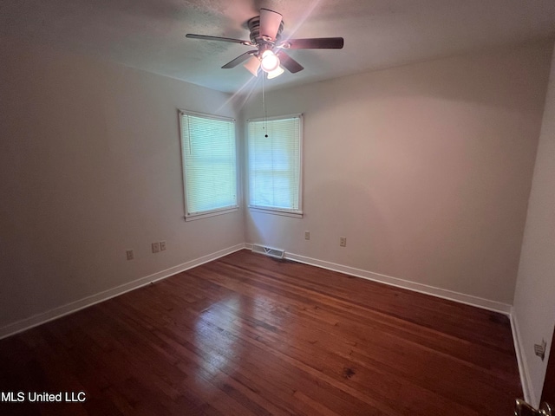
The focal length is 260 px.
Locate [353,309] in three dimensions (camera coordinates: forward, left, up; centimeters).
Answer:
(254, -75, -101)

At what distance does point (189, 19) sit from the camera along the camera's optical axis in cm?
179

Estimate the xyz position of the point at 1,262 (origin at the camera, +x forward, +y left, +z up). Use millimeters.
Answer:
(2107, 2274, -446)

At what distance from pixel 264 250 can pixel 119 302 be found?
6.74 ft

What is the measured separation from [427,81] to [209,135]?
106 inches

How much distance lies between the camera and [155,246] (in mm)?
3178

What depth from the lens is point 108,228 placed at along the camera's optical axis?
2.73 metres

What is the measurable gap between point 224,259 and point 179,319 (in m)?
1.52

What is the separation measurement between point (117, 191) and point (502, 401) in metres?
3.58

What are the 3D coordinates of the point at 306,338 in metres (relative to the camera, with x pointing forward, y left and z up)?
(2.12, -0.24, -1.08)

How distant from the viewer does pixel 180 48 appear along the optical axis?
2.26 meters

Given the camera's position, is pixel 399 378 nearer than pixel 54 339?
Yes

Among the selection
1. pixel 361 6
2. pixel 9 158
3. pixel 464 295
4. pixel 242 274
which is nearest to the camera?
pixel 361 6

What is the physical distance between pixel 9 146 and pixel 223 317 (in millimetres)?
2283

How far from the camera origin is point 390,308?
2.55 m

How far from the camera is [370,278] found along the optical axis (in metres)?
3.19

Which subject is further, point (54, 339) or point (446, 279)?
point (446, 279)

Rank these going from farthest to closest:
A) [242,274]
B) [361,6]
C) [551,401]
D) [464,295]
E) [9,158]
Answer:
[242,274]
[464,295]
[9,158]
[361,6]
[551,401]

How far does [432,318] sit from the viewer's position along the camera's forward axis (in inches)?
94.0

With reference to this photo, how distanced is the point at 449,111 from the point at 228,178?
9.49 ft

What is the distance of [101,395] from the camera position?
1603 mm

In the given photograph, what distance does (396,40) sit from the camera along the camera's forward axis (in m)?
2.10

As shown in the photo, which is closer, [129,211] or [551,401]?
[551,401]
